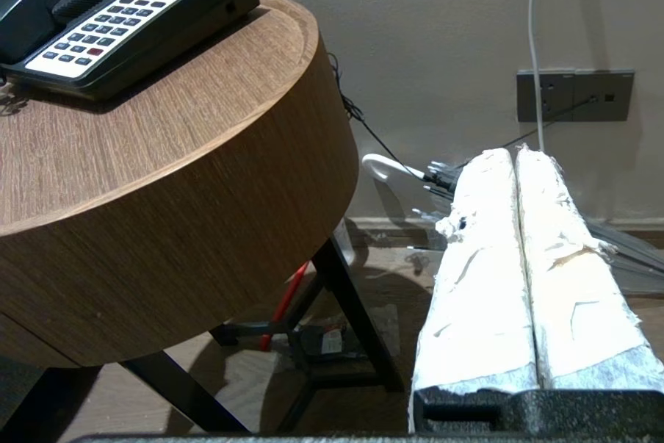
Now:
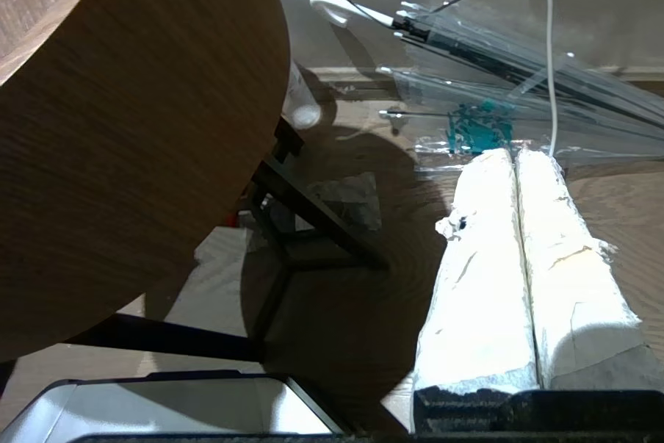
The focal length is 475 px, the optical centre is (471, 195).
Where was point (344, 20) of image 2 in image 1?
[385, 176]
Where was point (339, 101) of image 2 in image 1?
[371, 247]
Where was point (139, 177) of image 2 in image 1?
[269, 214]
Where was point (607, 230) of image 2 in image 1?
hidden
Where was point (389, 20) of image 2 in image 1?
[421, 175]
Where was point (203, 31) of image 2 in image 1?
[322, 135]
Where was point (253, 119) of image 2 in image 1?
[335, 199]
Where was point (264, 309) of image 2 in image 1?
[282, 425]
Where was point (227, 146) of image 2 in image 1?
[318, 212]
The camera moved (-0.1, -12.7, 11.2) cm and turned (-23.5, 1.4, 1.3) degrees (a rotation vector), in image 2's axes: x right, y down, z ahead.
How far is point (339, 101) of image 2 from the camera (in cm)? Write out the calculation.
Match in image 1: (371, 247)
Lens distortion: small
Corrected for the turn = (371, 247) rotated by (23.5, -1.4, -1.3) degrees = (353, 50)
Parallax in y = 50 - 101 = -51 px
Pixels from centre = 50 - 195 = -145 px
Depth = (focal length * move down - pixels from centre * move ahead) / parallax = (475 * (-12.7) - (-145) * 11.2) / (-51) = (-6032.5 - (-1624)) / (-51) = -4408.5 / (-51) = 86.4 cm
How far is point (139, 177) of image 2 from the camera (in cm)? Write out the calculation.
Match in image 1: (269, 214)
Lens distortion: small
Corrected for the turn = (269, 214) rotated by (23.5, -1.4, -1.3) degrees = (238, 15)
Parallax in y = 15 - 177 = -162 px
Pixels from centre = 15 - 195 = -180 px
Depth = (focal length * move down - pixels from centre * move ahead) / parallax = (475 * (-12.7) - (-180) * 11.2) / (-162) = (-6032.5 - (-2016)) / (-162) = -4016.5 / (-162) = 24.8 cm
